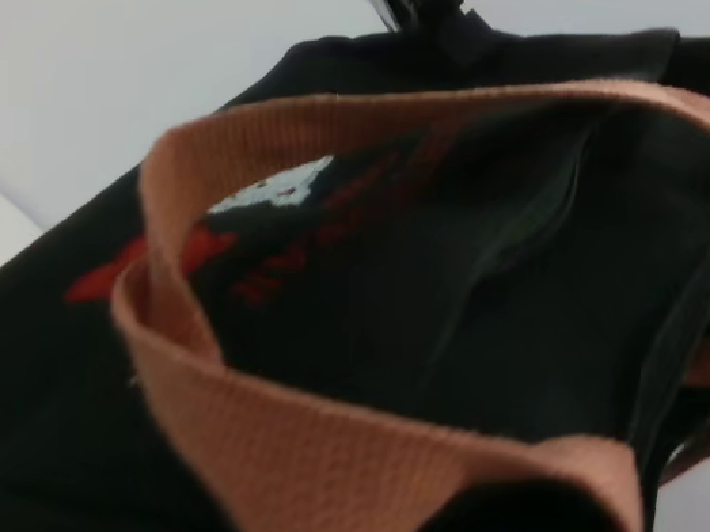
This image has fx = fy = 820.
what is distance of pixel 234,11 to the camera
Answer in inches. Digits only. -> 32.6
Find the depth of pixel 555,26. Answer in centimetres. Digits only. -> 80.6
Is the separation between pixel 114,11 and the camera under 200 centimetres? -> Yes.
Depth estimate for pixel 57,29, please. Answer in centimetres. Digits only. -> 77.2
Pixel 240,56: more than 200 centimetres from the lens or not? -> No.
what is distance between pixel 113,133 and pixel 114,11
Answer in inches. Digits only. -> 4.8
